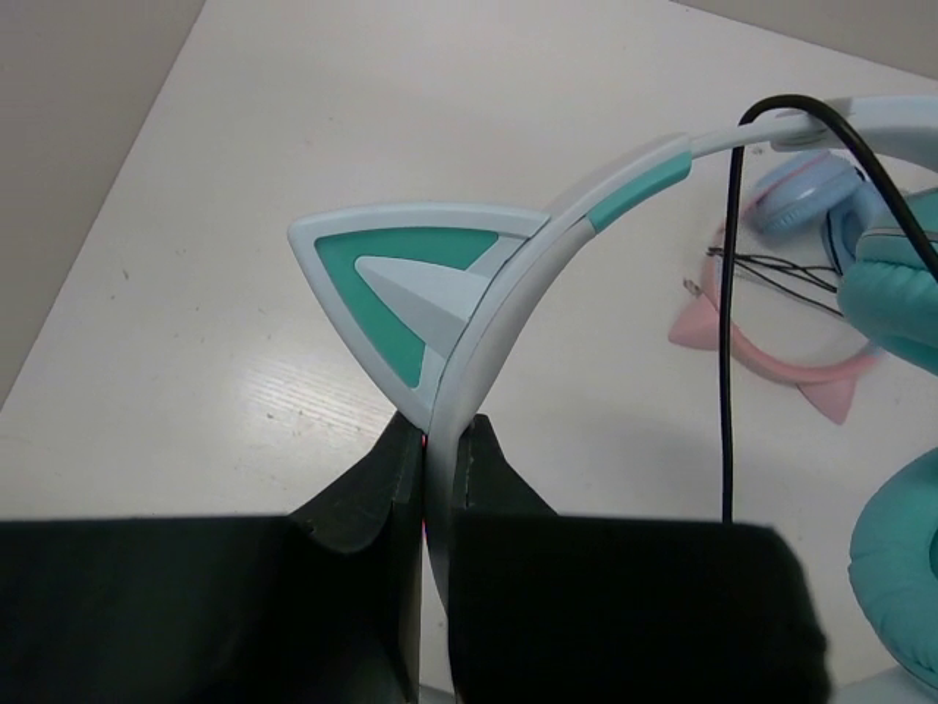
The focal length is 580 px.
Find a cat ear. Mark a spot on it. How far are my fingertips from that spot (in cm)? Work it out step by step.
Where the fingertips would meet: pixel (445, 421), depth ≈ 14.9 cm
Cat ear: pixel (399, 275), depth ≈ 11.4 cm
Ahead = object depth − fingertip depth = 11.4 − 14.9 = -3.5 cm
Right of the fingertips ≈ -0.8 cm
Down from the fingertips ≈ -3.3 cm
Total distance = √(ahead² + right² + down²) = √((-3.5)² + (-0.8)² + (-3.3)²) = 4.9 cm
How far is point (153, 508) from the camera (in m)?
0.463
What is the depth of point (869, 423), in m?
0.510
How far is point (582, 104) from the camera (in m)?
0.567
